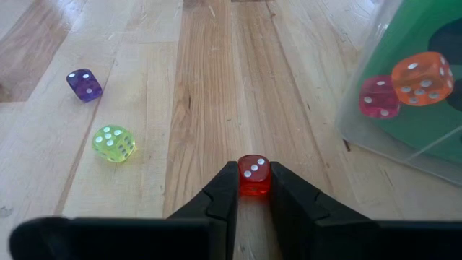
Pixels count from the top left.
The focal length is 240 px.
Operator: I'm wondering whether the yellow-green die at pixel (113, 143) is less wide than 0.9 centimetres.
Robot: No
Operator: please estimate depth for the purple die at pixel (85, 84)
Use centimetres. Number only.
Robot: 13.5
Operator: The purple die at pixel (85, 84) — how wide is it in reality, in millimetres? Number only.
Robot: 14
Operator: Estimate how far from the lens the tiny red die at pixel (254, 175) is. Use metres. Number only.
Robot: 0.098
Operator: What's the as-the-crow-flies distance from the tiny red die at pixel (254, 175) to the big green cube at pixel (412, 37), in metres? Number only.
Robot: 0.078
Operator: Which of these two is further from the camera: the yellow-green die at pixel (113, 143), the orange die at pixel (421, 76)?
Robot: yellow-green die
